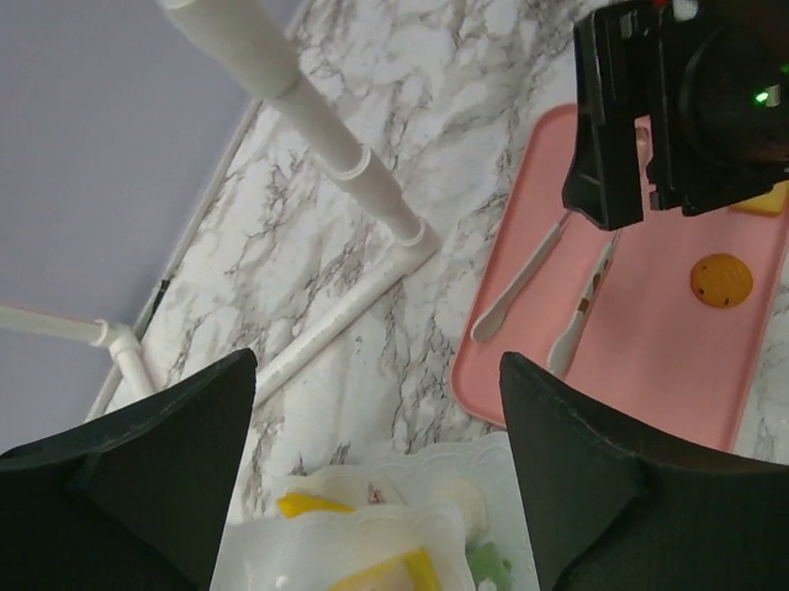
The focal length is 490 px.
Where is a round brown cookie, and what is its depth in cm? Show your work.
Location: (721, 280)
Edge pixels: (721, 254), (721, 307)
Apparent size = 307 − 254 = 53 px
True size ≈ 4.3 cm
Depth = focal length × true size / apparent size = 490 × 4.3 / 53 = 39.8 cm
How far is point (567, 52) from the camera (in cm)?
48.2
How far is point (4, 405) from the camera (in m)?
0.538
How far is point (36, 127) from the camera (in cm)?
46.6
